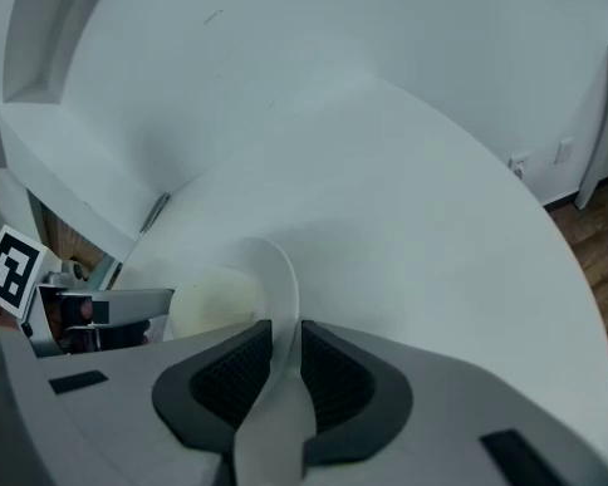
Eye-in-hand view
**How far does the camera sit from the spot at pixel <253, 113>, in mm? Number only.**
371

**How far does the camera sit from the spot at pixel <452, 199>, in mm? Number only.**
112

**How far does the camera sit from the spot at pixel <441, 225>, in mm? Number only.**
108

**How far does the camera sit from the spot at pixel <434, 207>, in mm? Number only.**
116

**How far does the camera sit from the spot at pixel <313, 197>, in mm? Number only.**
182

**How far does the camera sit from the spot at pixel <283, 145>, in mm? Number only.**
299

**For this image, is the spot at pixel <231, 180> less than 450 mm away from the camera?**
yep

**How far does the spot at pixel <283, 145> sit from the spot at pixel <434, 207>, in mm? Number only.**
264

